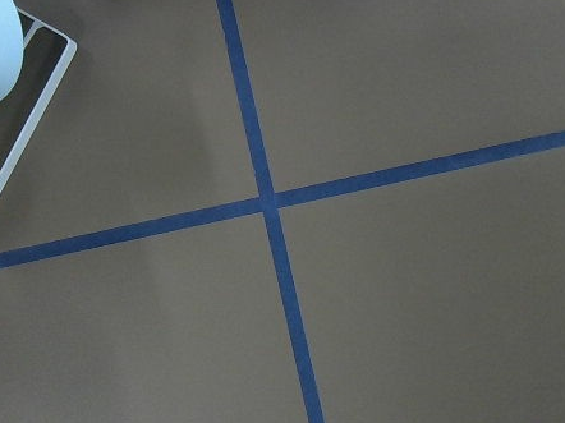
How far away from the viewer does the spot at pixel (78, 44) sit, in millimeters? Approx. 376 mm
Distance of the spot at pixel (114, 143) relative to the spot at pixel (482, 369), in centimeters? Approx. 27.8 cm
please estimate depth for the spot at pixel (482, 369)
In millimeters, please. Approx. 391 mm
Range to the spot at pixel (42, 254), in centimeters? Approx. 38.3 cm
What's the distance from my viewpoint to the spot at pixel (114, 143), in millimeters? Approx. 380 mm
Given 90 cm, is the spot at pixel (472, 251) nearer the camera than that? Yep
